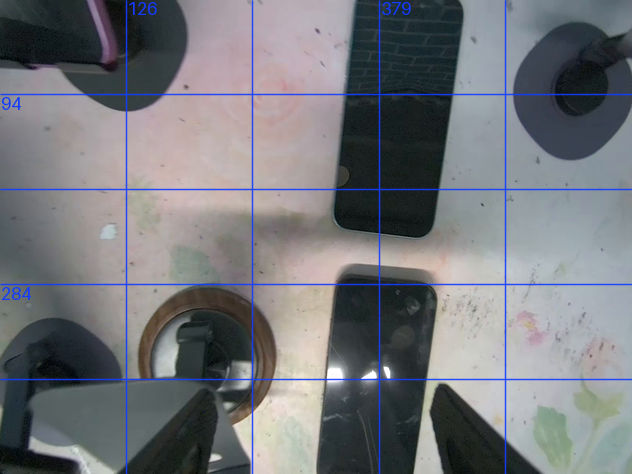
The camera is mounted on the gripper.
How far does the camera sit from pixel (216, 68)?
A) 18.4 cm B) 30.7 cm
A
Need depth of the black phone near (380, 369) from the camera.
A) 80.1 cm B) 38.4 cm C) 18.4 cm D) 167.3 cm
C
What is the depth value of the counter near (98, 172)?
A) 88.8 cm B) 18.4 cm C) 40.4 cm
B
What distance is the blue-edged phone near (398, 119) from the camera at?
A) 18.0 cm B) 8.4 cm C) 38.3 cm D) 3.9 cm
A
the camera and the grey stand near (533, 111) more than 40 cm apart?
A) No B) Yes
A
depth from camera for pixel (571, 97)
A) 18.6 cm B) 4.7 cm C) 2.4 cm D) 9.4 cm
A
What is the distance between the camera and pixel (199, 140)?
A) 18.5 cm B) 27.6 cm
A
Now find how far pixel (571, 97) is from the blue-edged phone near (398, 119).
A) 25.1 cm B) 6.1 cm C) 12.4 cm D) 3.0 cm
C
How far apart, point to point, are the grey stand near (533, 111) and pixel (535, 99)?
0.7 cm
